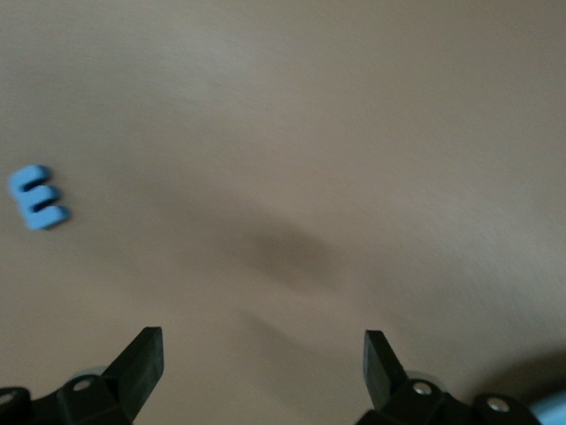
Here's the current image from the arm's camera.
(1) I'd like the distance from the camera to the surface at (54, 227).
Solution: Close to 21.8 cm.
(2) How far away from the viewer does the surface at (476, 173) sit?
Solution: Estimated at 19.2 cm.
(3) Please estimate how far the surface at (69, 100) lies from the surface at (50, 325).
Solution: My estimate is 14.7 cm.
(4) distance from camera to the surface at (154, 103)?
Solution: Estimated at 20.1 cm.
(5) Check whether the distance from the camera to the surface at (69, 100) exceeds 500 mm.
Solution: no
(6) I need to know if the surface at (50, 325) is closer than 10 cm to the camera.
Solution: no
